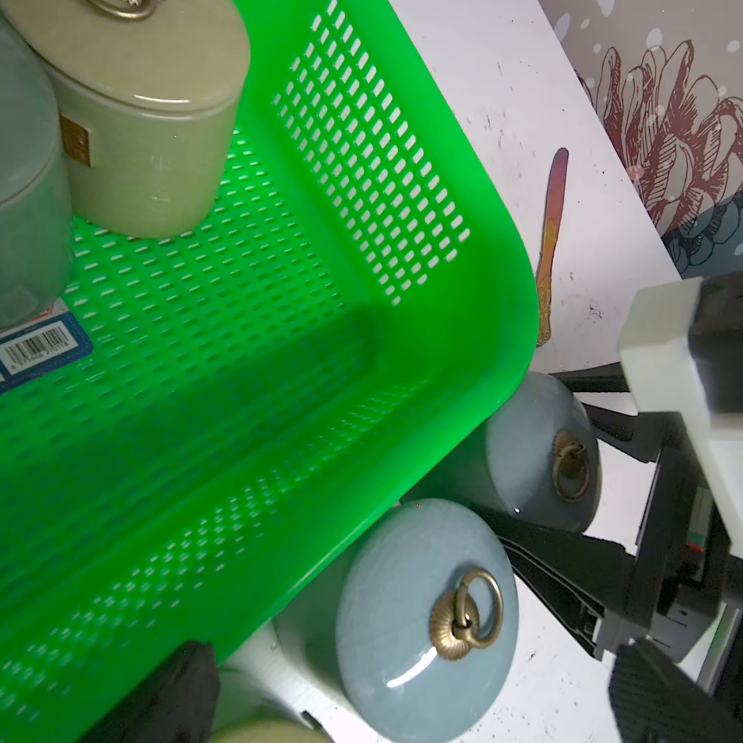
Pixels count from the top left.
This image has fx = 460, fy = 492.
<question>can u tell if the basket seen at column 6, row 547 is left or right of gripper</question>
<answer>left</answer>
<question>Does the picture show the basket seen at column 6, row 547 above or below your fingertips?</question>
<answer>above</answer>
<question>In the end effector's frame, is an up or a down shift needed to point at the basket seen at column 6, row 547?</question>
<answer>down</answer>
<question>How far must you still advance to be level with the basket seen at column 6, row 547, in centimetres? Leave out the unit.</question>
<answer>7.0</answer>
